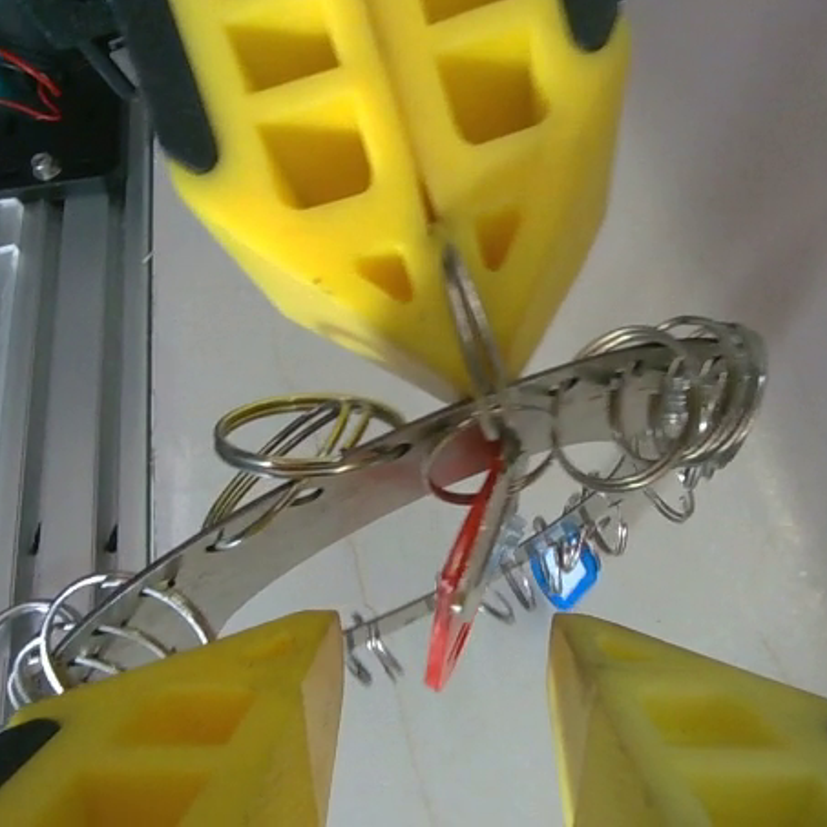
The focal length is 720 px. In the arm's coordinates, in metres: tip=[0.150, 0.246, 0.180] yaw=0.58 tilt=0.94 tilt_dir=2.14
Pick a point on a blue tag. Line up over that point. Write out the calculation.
Blue tag: pixel (565, 588)
Spot straight below the gripper: (437, 713)
Offset right in the picture ~ 0.046 m
Offset up in the picture ~ 0.043 m
Picture right, in the arm's axes = (cos(yaw), sin(yaw)) = (cos(0.58), sin(0.58)) = (0.836, 0.548)
Picture up, in the arm's axes = (-sin(yaw), cos(yaw)) = (-0.548, 0.836)
Move = offset right * picture right + offset up * picture up = 0.046 * (0.836, 0.548) + 0.043 * (-0.548, 0.836) = (0.015, 0.061) m
New position = tip + move = (0.150, 0.246) + (0.015, 0.061) = (0.165, 0.307) m
Length of the move = sqrt(0.015**2 + 0.061**2) = 0.063 m
Already lined up (within 0.02 m)? 0.063 >= 0.02, so no
